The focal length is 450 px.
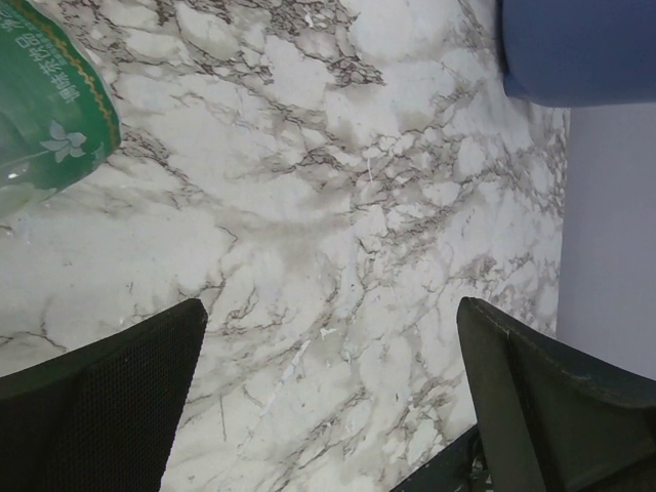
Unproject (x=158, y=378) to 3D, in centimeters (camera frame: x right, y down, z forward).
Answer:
(-4.3, 3.3, 11.3)

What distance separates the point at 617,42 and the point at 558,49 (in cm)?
5.8

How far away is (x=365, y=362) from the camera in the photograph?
38.0 centimetres

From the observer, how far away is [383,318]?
0.40m

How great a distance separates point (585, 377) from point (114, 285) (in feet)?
0.70

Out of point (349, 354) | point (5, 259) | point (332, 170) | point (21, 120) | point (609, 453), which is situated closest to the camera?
point (609, 453)

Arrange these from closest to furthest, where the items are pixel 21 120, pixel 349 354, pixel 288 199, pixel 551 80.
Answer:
pixel 21 120 → pixel 288 199 → pixel 349 354 → pixel 551 80

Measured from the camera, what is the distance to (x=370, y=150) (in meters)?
0.36

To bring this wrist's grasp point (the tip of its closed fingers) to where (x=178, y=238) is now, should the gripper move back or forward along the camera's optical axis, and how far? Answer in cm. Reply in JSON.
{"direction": "forward", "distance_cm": 9.9}

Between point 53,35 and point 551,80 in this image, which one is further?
point 551,80

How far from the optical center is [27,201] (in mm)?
155

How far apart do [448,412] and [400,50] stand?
0.39 metres

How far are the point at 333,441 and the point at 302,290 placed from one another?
133 mm

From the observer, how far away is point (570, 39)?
0.45 meters

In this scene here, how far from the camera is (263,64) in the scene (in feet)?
0.92

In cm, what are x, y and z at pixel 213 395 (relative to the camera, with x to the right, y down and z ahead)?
(-6.9, 9.0, 27.1)

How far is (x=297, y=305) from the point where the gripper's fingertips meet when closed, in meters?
0.17

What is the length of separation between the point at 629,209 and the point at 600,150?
0.381 feet

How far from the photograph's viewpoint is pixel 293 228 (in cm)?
31.0

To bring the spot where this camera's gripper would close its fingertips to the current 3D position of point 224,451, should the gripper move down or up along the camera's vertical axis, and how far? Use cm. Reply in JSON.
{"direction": "down", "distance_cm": 10.9}

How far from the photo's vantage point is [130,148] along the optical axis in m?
0.23

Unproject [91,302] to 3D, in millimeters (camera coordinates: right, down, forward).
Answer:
(-113, 27, 218)

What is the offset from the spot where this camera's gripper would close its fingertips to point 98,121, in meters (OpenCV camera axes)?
(-0.080, -0.064, 0.010)

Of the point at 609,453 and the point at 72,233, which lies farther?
the point at 72,233

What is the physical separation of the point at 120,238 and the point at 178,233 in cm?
3.1

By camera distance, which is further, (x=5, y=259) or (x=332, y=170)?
(x=332, y=170)

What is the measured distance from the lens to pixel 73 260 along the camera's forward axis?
0.692 ft
